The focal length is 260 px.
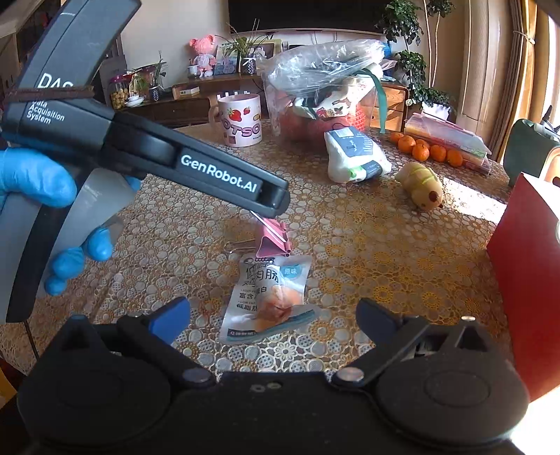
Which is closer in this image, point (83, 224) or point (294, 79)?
point (83, 224)

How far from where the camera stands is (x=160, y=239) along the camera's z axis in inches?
11.34

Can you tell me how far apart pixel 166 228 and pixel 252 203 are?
0.737 ft

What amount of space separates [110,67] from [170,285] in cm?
272.4

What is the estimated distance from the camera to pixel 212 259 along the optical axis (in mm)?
259

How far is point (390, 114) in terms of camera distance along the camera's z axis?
1.394 metres

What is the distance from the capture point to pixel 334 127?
391mm

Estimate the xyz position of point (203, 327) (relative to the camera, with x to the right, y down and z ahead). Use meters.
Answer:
(-0.058, 0.073, 0.201)

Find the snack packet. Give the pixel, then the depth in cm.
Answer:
[269, 297], 19.4 cm

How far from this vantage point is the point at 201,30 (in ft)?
5.142

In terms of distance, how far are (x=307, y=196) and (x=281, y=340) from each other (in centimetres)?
20.2

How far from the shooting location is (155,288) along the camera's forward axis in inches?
9.19

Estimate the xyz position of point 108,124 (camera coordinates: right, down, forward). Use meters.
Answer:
(-0.066, -0.046, 0.081)

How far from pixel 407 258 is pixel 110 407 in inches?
10.69

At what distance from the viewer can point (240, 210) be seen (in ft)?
1.052

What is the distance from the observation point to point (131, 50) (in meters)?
1.787

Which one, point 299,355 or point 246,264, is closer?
point 299,355
